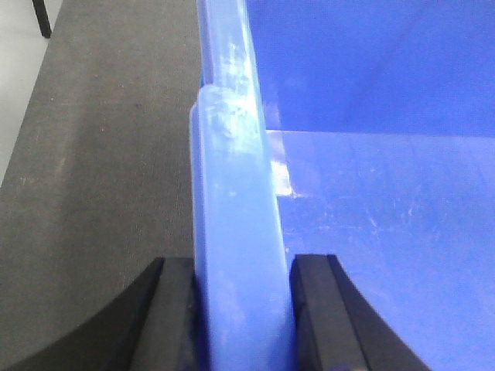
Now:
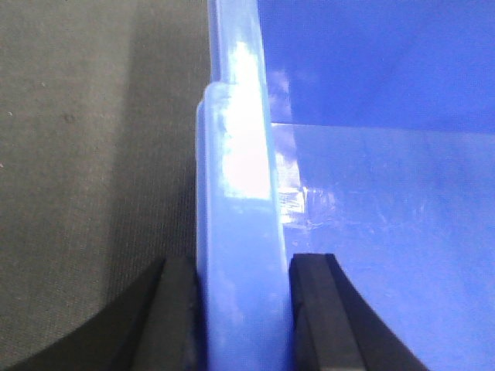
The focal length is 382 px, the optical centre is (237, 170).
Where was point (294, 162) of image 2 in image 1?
[284, 168]
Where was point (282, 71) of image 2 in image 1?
[271, 77]
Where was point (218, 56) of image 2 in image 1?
moved
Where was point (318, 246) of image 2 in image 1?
[310, 244]
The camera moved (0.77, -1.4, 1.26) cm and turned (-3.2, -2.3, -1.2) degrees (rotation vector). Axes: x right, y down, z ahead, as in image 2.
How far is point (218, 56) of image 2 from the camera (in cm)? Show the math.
Match in image 1: it moved, so can't triangulate
Depth ≈ 12.8 cm
